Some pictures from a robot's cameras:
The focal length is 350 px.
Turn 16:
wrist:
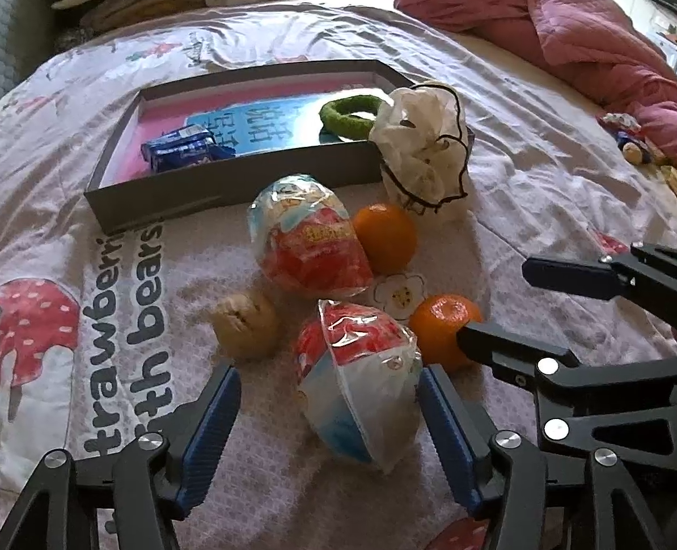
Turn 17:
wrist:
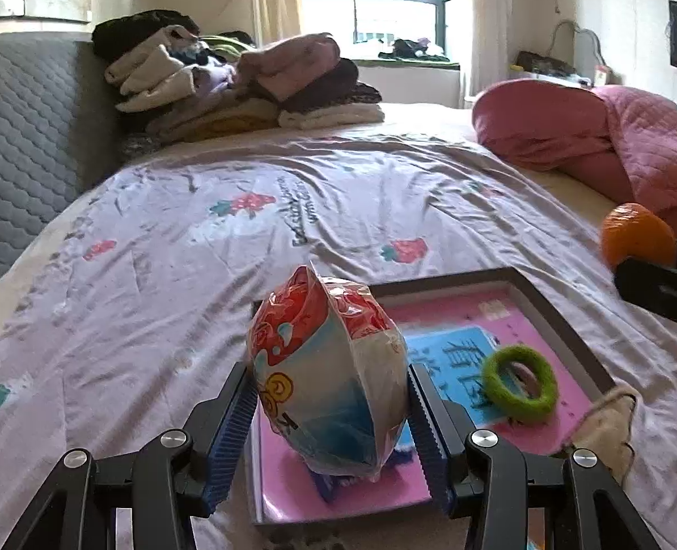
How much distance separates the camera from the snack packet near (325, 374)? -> 9.0 centimeters
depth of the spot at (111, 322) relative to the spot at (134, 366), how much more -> 5.2 centimeters
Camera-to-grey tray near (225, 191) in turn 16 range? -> 23.0 centimeters
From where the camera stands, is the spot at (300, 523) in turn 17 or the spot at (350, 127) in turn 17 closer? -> the spot at (300, 523) in turn 17
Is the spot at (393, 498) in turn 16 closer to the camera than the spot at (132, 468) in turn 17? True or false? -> false
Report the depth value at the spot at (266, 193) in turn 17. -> 62.7 centimeters
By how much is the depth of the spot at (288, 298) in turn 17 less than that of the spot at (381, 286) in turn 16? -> 9.0 centimeters
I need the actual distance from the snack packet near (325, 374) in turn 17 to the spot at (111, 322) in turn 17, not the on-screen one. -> 37.8 centimeters
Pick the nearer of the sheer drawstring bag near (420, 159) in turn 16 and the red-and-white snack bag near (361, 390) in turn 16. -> the red-and-white snack bag
